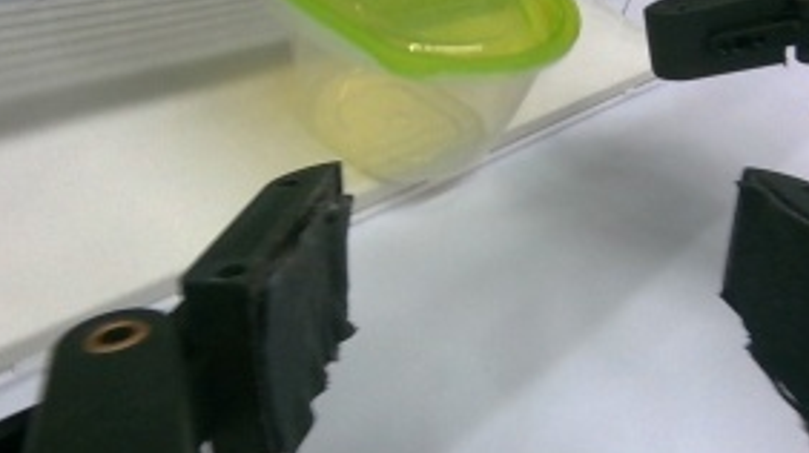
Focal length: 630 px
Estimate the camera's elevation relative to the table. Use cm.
Approximately 17.0 cm
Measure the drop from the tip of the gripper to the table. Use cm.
Approximately 9.3 cm
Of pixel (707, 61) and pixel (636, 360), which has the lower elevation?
Pixel (636, 360)
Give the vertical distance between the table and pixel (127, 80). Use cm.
Approximately 1.5 cm
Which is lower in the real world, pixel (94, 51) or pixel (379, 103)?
Pixel (94, 51)
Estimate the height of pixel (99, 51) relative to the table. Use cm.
Approximately 1.6 cm
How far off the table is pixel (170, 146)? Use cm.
Approximately 1.5 cm
